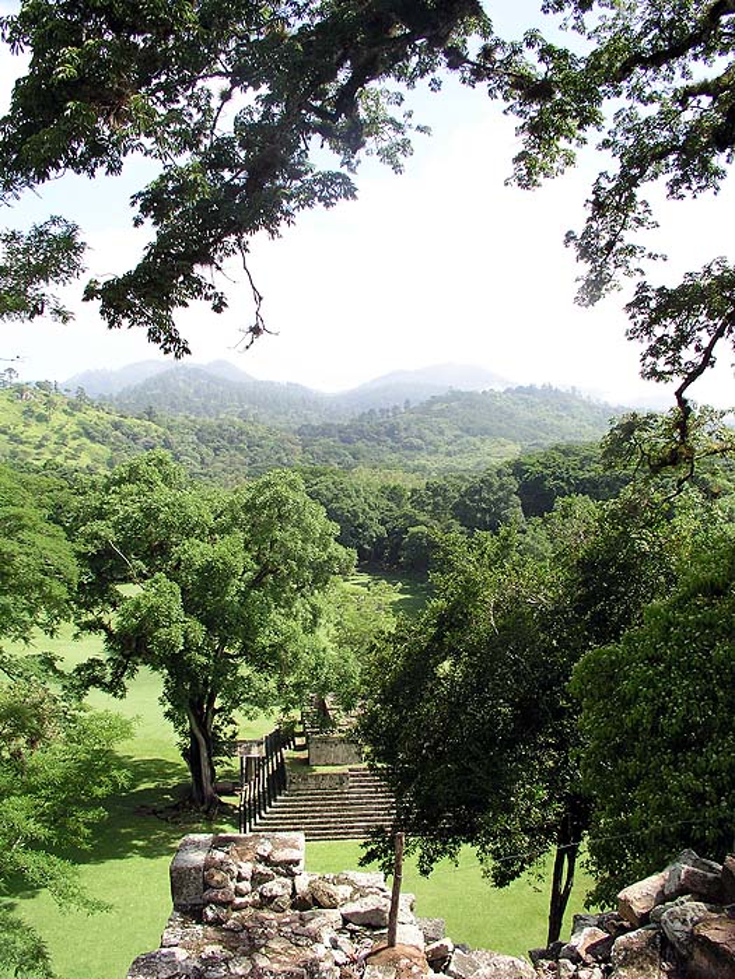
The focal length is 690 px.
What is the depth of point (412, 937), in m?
5.680
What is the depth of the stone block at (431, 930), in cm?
617.6
